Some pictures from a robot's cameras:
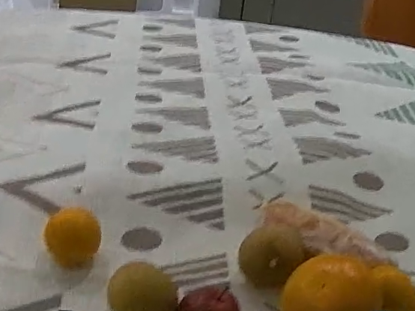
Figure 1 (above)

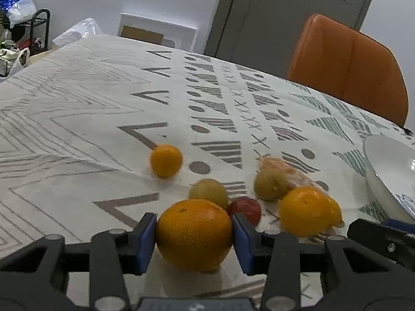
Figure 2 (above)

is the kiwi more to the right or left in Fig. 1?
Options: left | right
left
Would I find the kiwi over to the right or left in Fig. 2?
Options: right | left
right
